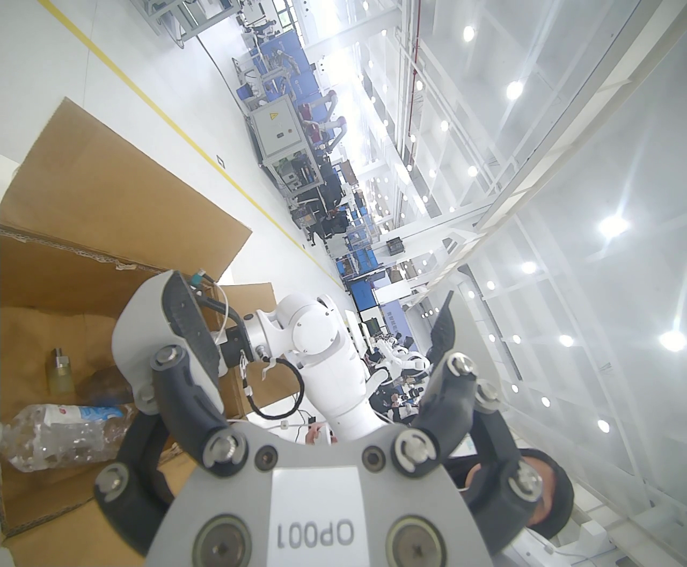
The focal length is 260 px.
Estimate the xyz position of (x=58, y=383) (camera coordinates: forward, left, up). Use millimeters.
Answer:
(309, 350, -136)

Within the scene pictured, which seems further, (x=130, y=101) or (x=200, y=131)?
(x=200, y=131)

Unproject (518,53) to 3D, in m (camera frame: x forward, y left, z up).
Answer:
(4.037, -3.328, 3.892)

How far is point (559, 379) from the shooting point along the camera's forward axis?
21.245 ft

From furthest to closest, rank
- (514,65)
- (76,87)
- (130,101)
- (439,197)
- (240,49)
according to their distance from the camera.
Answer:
(439,197)
(240,49)
(514,65)
(130,101)
(76,87)

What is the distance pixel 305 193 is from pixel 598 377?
299.78 inches

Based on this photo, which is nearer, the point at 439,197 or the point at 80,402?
the point at 80,402

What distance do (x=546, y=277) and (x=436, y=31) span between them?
6221 mm

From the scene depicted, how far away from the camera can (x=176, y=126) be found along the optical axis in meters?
2.081

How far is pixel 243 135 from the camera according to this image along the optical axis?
388.3 centimetres

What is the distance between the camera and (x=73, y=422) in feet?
0.928

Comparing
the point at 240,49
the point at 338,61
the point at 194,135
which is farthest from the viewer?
the point at 338,61

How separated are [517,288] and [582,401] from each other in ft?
10.456

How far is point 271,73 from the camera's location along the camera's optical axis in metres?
4.907

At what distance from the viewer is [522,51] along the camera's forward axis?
3924mm

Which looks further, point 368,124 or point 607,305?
point 368,124

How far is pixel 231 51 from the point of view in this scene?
478.2cm

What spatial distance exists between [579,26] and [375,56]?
17.668 feet

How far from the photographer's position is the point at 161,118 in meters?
1.896

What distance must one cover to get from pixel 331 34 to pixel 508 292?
8.113m

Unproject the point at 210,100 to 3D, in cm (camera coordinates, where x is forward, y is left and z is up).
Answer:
(303.7, 141.9, 217.9)

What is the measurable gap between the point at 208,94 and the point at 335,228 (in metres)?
3.907

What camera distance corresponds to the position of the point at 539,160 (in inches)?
162.65
